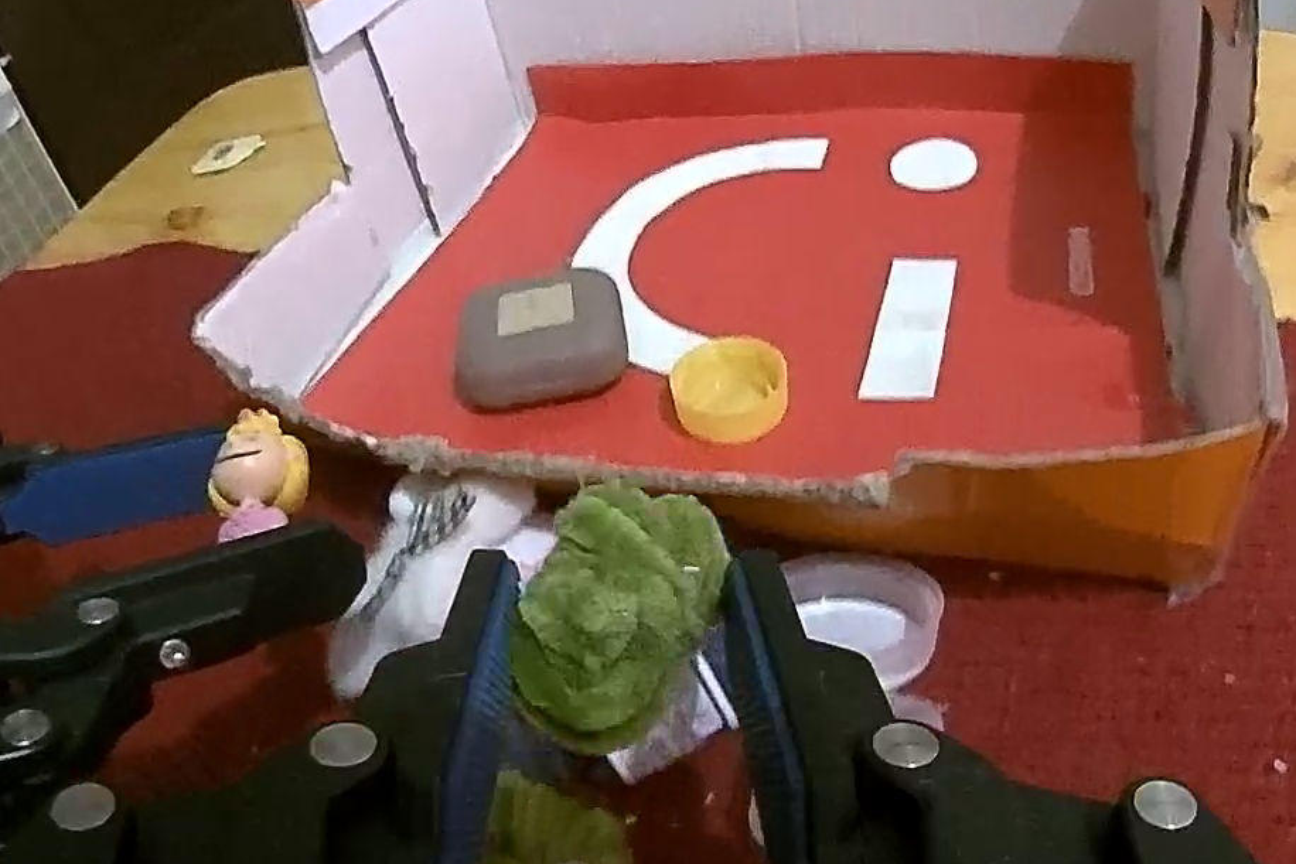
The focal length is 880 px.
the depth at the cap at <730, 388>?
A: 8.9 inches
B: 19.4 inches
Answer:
A: 8.9 inches
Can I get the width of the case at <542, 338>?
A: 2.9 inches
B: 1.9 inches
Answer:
B: 1.9 inches
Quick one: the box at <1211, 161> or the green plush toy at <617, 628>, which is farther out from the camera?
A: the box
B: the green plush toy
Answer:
A: the box
